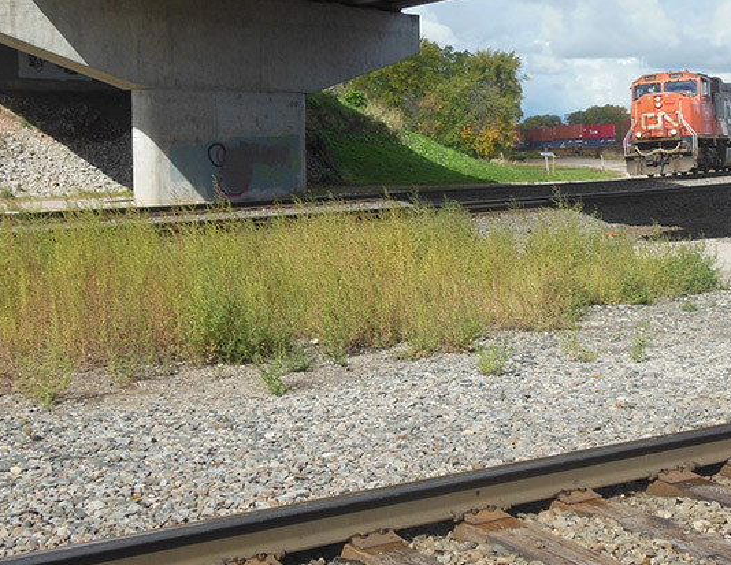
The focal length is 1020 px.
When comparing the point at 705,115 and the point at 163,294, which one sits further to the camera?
the point at 705,115

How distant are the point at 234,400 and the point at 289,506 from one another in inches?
111

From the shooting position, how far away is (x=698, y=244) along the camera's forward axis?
1412cm

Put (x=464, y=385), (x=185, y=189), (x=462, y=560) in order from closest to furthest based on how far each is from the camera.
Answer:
1. (x=462, y=560)
2. (x=464, y=385)
3. (x=185, y=189)

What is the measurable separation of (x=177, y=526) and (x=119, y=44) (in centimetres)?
2477

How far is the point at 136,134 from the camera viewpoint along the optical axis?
28.6 meters

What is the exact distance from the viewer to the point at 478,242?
11.6 m

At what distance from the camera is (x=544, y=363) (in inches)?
310

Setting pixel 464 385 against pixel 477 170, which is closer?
pixel 464 385

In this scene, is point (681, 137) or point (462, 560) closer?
point (462, 560)

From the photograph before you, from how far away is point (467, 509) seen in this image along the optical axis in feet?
14.3

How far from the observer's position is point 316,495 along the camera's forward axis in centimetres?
491

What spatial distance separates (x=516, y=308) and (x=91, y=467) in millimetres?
5251

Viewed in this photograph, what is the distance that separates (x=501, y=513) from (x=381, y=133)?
38.4 metres

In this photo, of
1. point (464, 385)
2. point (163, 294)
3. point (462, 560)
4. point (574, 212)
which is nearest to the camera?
point (462, 560)

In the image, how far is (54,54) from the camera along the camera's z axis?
26728mm

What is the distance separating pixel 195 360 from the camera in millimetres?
8372

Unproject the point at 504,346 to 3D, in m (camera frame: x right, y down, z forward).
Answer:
(1.10, 0.51, 8.00)

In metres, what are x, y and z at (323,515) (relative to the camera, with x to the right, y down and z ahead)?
(-0.16, 0.93, 4.17)

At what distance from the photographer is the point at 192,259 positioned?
374 inches

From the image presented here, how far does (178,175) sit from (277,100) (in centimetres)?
418

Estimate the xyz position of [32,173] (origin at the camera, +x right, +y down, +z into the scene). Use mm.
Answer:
(-10060, -3347, 31750)

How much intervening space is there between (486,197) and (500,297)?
51.1 feet
